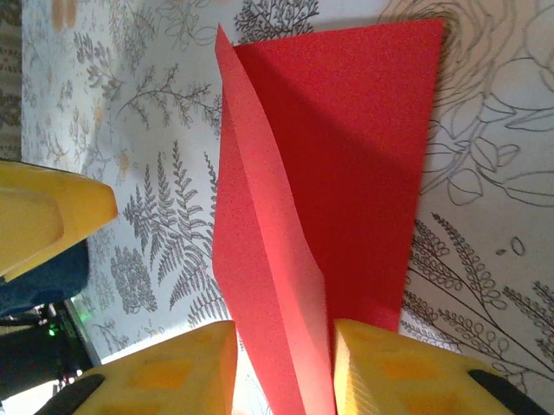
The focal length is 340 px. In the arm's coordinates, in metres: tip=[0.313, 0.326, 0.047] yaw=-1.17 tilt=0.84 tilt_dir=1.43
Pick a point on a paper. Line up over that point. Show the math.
Paper: pixel (284, 333)
Going straight down, the gripper lands at: (344, 307)
Error right in the image ~ -0.031 m
Error up in the image ~ -0.019 m
Image right, in the arm's axes = (cos(yaw), sin(yaw)) = (cos(-1.17), sin(-1.17)) = (0.390, -0.921)
Image up, in the arm's axes = (-sin(yaw), cos(yaw)) = (0.921, 0.390)
Move = error right * image right + error up * image up = -0.031 * (0.390, -0.921) + (-0.019) * (0.921, 0.390) = (-0.030, 0.021) m
Target = tip + move = (0.313, 0.326) + (-0.030, 0.021) = (0.283, 0.347) m
Distance to move = sqrt((-0.030)**2 + 0.021**2) = 0.037 m
Already lined up (within 0.02 m)? 0.037 >= 0.02, so no
